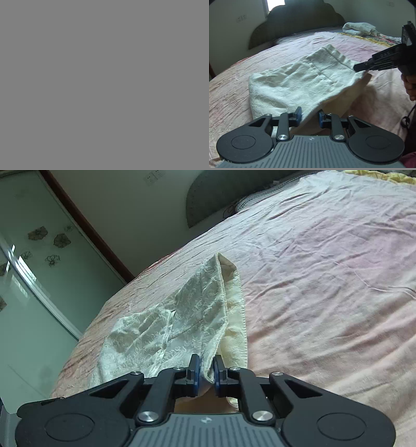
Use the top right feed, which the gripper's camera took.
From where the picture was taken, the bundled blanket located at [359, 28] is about 0.857 m away.
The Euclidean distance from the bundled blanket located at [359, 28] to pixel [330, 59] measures 0.953 m.
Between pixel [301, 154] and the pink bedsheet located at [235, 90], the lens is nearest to pixel [301, 154].
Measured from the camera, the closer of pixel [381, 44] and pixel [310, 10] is pixel [381, 44].
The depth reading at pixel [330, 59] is 0.281 m.
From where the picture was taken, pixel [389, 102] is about 0.175 m away.
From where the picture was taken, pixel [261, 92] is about 0.203 m away.
